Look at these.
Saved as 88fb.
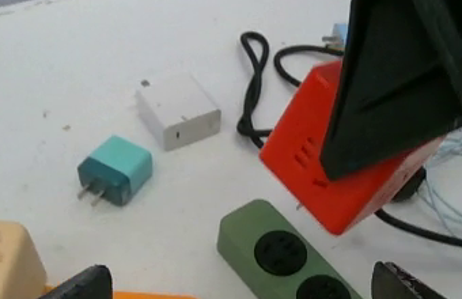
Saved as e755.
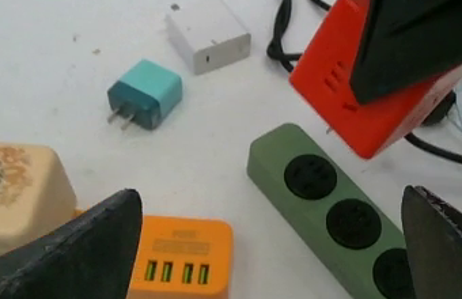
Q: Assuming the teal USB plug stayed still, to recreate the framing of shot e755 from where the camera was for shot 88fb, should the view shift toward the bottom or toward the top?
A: Toward the bottom.
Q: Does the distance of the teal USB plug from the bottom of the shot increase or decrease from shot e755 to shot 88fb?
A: Decrease.
